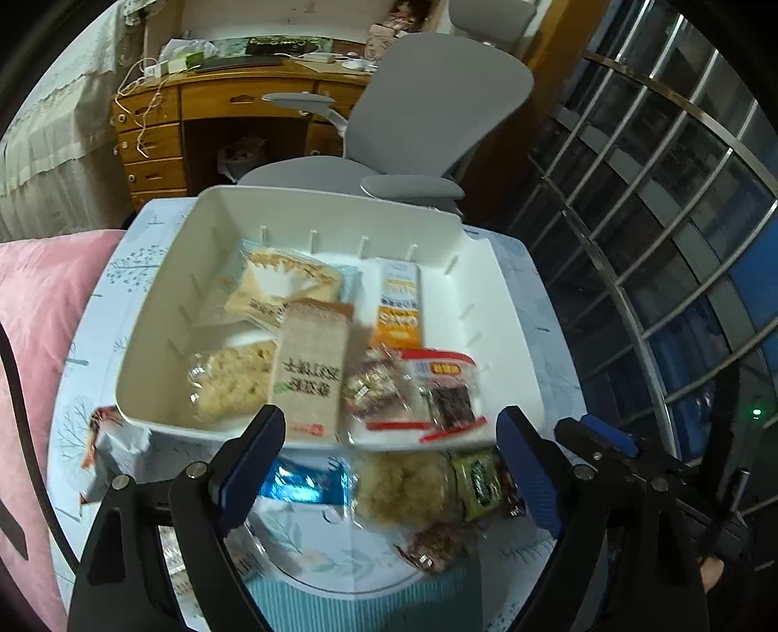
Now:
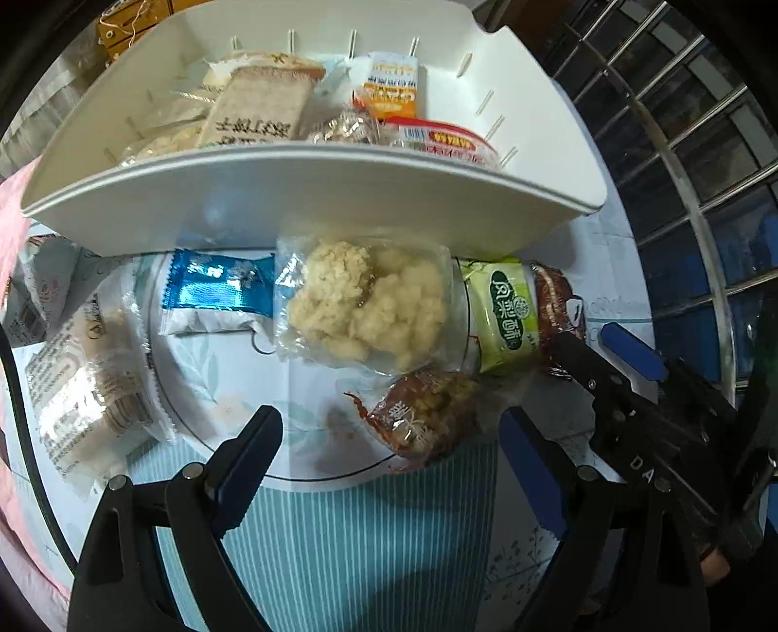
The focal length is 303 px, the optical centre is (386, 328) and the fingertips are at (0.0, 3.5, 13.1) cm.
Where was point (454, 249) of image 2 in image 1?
[447, 454]
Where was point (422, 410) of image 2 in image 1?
[436, 549]
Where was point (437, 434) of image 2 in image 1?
[445, 561]
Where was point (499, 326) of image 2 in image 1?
[475, 496]
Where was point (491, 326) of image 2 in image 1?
[470, 497]
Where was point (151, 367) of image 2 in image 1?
[254, 535]
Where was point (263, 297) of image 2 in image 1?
[335, 494]
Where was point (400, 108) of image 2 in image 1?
[408, 335]
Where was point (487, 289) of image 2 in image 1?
[468, 471]
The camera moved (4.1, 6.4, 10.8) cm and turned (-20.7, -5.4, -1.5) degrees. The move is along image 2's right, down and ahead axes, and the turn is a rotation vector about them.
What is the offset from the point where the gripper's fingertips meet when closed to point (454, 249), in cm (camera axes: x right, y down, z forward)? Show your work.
Match in image 1: (447, 454)
Lens distortion: too large to triangulate
Estimated depth ≈ 16.6 cm
Right of the camera ≈ 3.9 cm
Down from the camera ≈ -4.5 cm
From the fingertips = (right, down, depth) - fingertips = (3.9, -4.5, 16.6) - (0.0, 3.5, 13.1) = (3.9, -8.0, 3.5) cm
If I closed now, would that point be between the fingertips? no
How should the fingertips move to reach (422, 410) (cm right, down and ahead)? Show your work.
Match in image 1: (436, 549)
Lens distortion: too large to triangulate
Estimated depth ≈ 14.0 cm
Right of the camera = (x - centre x) × depth / focal length = (422 - 386) × 14.0 / 303 = 1.7 cm
Down from the camera = (y - centre y) × depth / focal length = (410 - 328) × 14.0 / 303 = 3.8 cm
From the fingertips = (right, down, depth) - fingertips = (1.7, 3.8, 14.0) - (0.0, 3.5, 13.1) = (1.7, 0.3, 0.9) cm
If I closed now, would that point be between the fingertips? maybe
